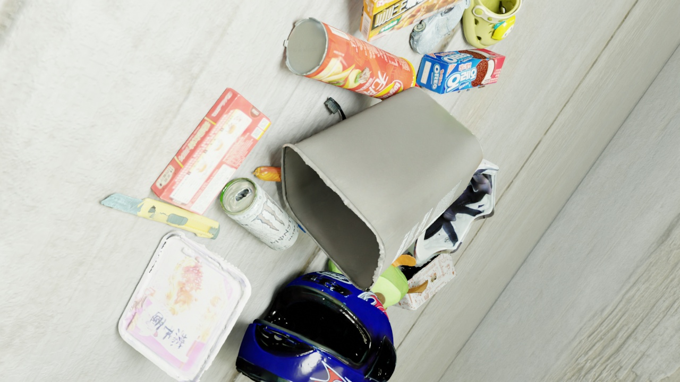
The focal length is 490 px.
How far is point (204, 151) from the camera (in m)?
0.583
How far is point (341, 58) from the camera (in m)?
0.622
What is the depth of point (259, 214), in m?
0.673
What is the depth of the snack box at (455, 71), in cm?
89.2
